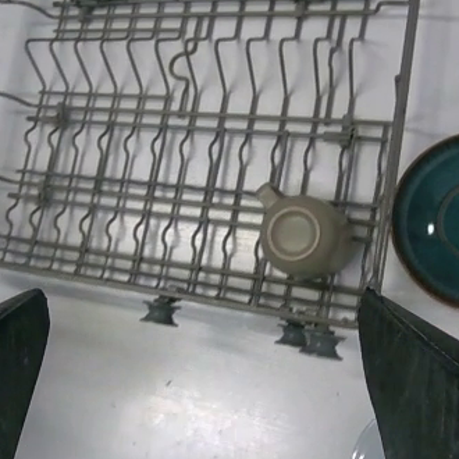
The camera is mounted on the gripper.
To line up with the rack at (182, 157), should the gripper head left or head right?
left
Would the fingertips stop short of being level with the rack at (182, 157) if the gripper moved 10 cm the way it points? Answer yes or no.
Yes.
